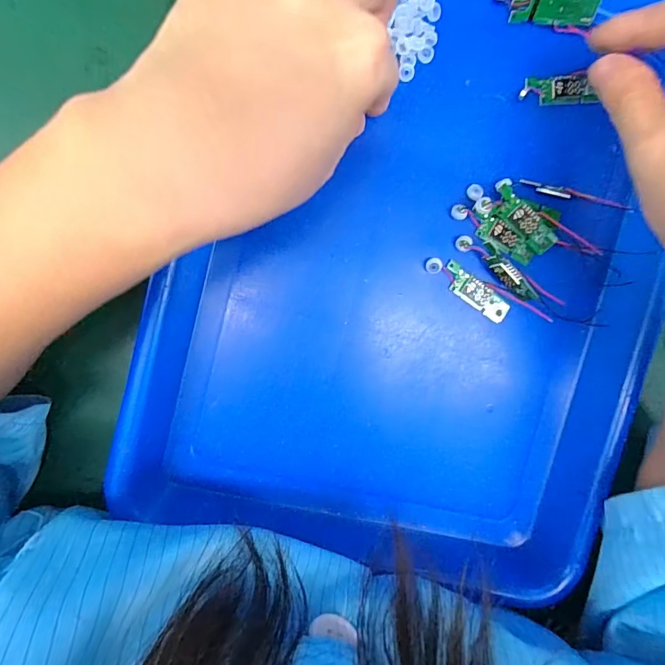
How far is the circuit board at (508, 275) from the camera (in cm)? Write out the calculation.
Endpoints: (491, 256), (530, 301)
Actual size ≈ 3.1 cm
Apparent size = sqrt((530 - 491)^2 + (301 - 256)^2) = 60 px
Focal length ≈ 440 px
Depth = focal length * actual size / apparent size = 440 * 3.1 / 60 = 22.7 cm
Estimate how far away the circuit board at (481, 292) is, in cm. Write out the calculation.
Endpoints: (445, 266), (508, 313)
Actual size ≈ 4.2 cm
Apparent size = sqrt((508 - 445)^2 + (313 - 266)^2) = 79 px
Depth = focal length * actual size / apparent size = 440 * 4.2 / 79 = 23.4 cm
